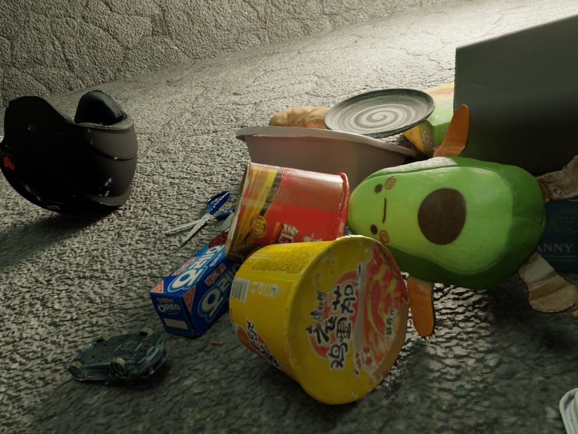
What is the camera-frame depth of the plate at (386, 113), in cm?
88.7
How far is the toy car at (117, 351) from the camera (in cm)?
57.6
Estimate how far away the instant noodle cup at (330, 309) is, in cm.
49.2
